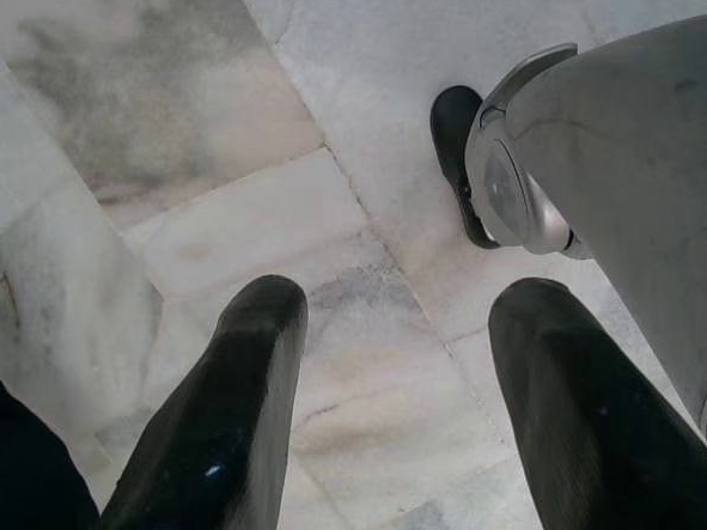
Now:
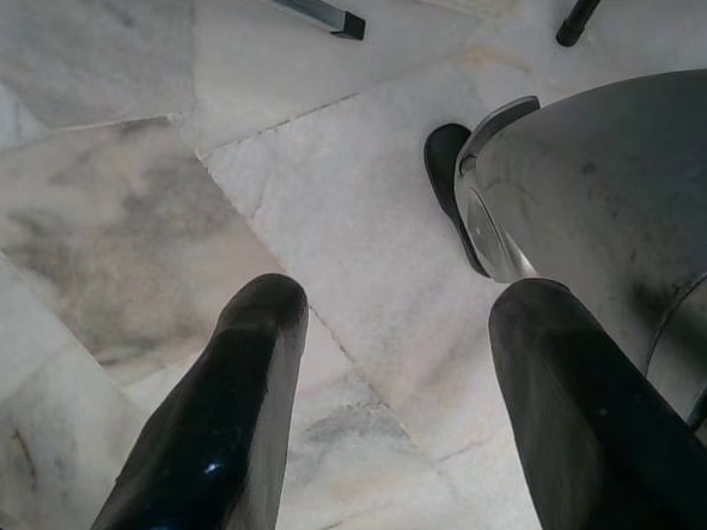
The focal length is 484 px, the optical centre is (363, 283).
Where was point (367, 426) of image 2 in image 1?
[377, 294]
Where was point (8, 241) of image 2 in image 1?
[15, 54]
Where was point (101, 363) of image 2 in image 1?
[99, 201]
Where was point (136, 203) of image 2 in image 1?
[155, 19]
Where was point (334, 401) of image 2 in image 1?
[344, 262]
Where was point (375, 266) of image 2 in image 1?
[401, 108]
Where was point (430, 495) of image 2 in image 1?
[438, 381]
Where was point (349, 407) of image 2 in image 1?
[360, 270]
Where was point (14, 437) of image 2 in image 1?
[2, 280]
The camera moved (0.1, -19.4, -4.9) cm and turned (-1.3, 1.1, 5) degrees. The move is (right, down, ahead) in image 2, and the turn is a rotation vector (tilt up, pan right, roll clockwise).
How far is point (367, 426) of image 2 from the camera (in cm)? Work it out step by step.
Match in image 1: (377, 294)
Lens distortion: small
Corrected for the turn = (377, 294) rotated by (1.3, -1.1, -5) degrees = (368, 282)
Shift in y = 282 - 426 = -144 px
Pixels from centre = 282 - 283 = -1 px
Depth = (focal length × move down - pixels from centre × move ahead) / shift = (484 × (-19.4) - (-1) × (-4.9)) / (-144) = (-9389.6 - 4.9) / (-144) = -9394.5 / (-144) = 65.2 cm
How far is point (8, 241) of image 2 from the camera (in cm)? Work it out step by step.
Match in image 1: (15, 54)
Lens distortion: small
Corrected for the turn = (15, 54) rotated by (1.3, -1.1, -5) degrees = (-23, 70)
Shift in y = 70 - 241 = -171 px
Pixels from centre = 70 - 283 = -213 px
Depth = (focal length × move down - pixels from centre × move ahead) / shift = (484 × (-19.4) - (-213) × (-4.9)) / (-171) = (-9389.6 - 1043.7) / (-171) = -10433.3 / (-171) = 61.0 cm
